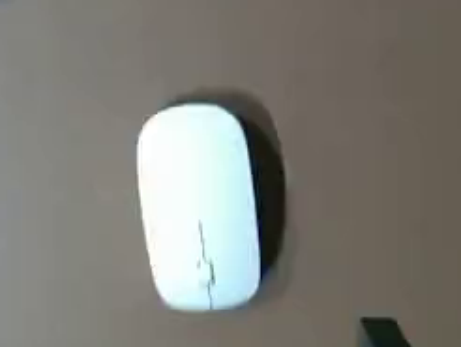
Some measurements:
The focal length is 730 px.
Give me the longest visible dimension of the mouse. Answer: 11.2 cm
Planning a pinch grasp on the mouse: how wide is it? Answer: 5.9 cm
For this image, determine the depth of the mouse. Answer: 36.9 cm
